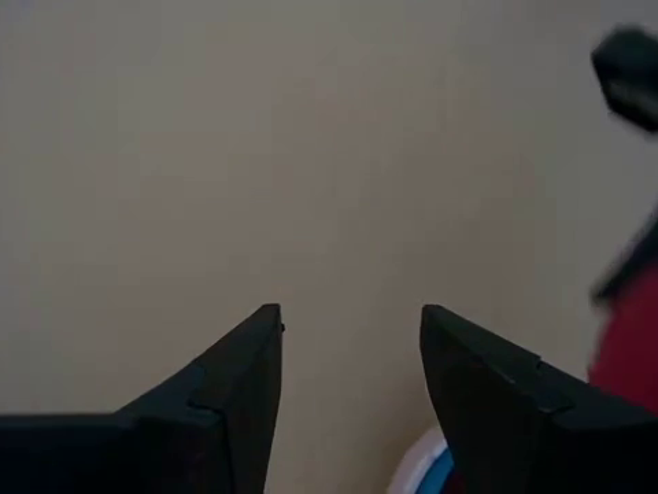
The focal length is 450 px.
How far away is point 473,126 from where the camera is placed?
16.22 inches

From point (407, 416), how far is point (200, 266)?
195 millimetres

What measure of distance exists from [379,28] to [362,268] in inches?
8.85

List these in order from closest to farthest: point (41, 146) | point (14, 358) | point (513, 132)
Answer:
point (14, 358), point (41, 146), point (513, 132)

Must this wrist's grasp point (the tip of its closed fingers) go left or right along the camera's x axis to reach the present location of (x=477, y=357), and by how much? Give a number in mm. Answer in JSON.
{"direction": "right", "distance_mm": 19}

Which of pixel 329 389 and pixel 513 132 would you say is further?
pixel 513 132

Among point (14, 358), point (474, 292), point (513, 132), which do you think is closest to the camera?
point (14, 358)

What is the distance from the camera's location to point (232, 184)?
0.35 metres

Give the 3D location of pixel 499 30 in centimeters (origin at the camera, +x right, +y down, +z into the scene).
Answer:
(16.9, -21.4, 44.3)

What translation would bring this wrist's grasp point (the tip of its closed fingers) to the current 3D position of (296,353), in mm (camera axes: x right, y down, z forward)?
(-32, 60, 223)

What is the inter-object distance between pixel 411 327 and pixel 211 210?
18.3 cm

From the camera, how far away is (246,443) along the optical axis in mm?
70

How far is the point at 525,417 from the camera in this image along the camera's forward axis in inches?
2.55

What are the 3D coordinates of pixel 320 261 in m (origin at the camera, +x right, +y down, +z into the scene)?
(-0.007, 0.011, 0.351)

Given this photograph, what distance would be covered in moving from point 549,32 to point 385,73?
194 millimetres

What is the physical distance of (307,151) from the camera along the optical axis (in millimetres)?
368

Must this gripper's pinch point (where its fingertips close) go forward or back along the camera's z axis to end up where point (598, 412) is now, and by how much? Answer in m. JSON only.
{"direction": "back", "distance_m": 0.050}

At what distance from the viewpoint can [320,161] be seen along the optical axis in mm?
369

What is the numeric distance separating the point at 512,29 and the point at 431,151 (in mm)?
171

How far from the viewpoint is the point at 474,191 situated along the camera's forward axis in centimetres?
39.8

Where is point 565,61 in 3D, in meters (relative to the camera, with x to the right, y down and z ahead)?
(0.241, -0.189, 0.456)

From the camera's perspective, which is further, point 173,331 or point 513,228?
point 513,228

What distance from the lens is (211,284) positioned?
1.076 ft

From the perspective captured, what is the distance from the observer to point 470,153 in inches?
15.95

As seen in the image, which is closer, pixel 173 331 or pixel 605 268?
pixel 173 331

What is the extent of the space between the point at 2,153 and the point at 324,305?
0.853 ft

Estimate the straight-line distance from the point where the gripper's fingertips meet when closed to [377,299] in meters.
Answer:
0.25
